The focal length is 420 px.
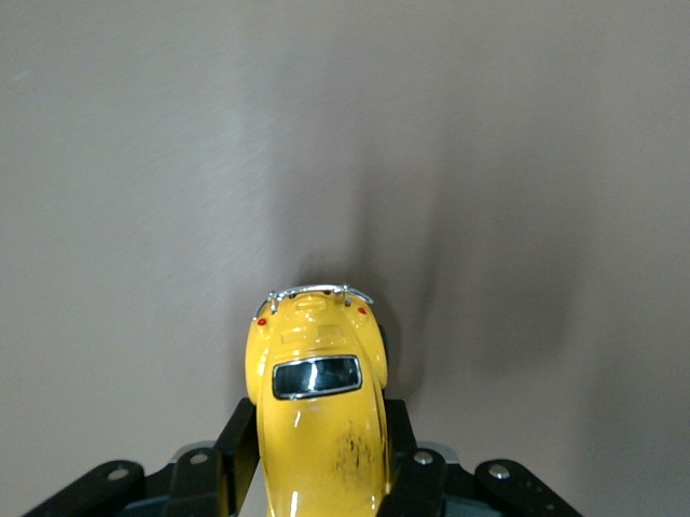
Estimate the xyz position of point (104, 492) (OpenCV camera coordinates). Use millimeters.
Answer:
(-59, 55, 100)

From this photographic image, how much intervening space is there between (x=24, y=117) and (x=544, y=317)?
0.758 ft

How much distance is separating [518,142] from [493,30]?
4.5 cm

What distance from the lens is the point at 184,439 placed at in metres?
0.186

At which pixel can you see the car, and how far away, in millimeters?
(318,415), 118 millimeters

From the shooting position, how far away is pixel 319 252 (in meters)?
0.176

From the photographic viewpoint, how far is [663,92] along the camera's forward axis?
0.563 feet

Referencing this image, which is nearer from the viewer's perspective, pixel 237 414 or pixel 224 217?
pixel 237 414

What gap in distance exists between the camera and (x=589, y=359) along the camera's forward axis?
18.7cm

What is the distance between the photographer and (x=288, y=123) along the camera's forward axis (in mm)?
168

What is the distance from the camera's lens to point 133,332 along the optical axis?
178 millimetres

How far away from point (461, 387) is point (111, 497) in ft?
0.454

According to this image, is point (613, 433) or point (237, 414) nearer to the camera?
point (237, 414)

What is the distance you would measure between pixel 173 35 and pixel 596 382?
233mm

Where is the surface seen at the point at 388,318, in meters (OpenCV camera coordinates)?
(0.017, 0.024, 0.181)

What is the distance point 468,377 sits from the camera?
0.186 m

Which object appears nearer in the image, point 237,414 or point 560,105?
point 237,414

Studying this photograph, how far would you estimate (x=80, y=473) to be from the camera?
18.6 centimetres
